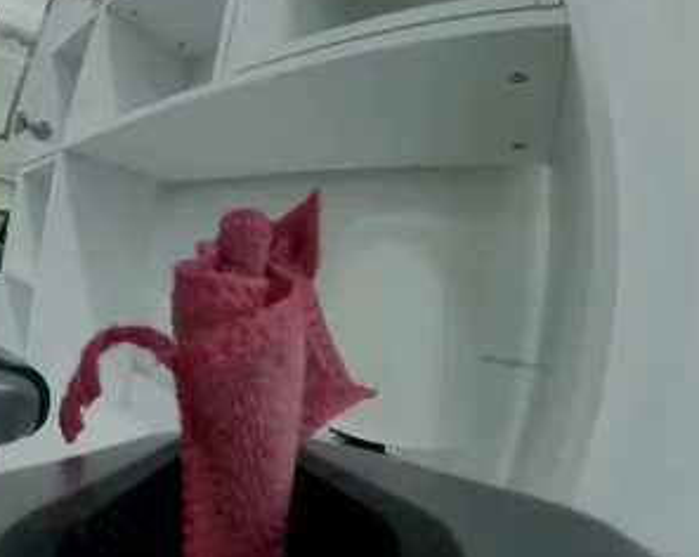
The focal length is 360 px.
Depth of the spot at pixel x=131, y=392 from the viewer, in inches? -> 24.3 inches.
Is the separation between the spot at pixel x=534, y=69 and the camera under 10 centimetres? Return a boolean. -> False
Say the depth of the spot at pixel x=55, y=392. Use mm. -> 481 millimetres.
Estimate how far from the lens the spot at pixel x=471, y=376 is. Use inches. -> 16.6 inches.
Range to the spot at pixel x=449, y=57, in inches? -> 9.2 inches.
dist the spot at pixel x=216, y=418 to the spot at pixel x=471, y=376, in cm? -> 40.3 centimetres.
